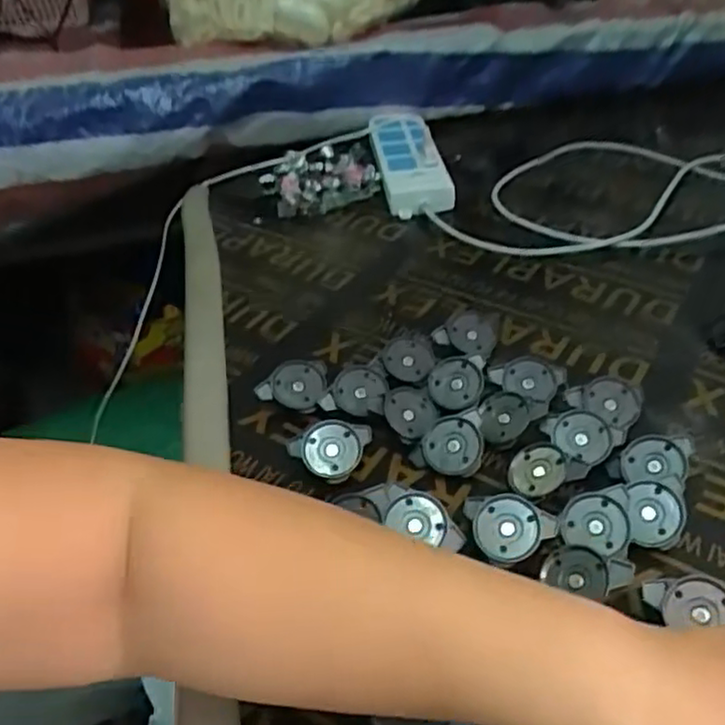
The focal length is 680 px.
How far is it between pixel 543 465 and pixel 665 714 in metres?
0.235

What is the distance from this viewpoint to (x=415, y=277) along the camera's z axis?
0.699 metres

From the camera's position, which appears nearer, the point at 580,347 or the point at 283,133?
the point at 580,347

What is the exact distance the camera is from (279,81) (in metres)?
0.856

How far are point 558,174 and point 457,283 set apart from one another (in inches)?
10.54

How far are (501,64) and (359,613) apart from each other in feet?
2.800

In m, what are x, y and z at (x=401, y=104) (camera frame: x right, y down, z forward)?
(0.055, -0.355, 0.935)

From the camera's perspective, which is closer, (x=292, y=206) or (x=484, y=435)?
(x=484, y=435)

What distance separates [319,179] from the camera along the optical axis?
83.2cm

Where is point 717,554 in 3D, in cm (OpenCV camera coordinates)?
(23.2, 12.5, 43.0)

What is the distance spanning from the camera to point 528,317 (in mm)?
632

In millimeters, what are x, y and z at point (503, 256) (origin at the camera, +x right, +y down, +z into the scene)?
(149, -111, 709)

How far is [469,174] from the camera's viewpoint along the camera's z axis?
0.911 meters

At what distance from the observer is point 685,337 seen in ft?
1.939

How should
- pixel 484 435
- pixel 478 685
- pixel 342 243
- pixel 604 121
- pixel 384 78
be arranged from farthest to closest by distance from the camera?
1. pixel 604 121
2. pixel 384 78
3. pixel 342 243
4. pixel 484 435
5. pixel 478 685

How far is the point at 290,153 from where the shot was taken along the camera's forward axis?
0.878 m

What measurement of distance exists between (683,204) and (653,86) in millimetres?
340

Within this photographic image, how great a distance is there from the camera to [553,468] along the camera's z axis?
1.526ft

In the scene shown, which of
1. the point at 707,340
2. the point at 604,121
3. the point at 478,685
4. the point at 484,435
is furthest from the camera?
the point at 604,121

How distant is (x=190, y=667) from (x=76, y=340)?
3.887 ft

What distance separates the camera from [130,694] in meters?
0.895

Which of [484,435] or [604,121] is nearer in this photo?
[484,435]

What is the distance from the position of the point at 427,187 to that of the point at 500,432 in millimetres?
389
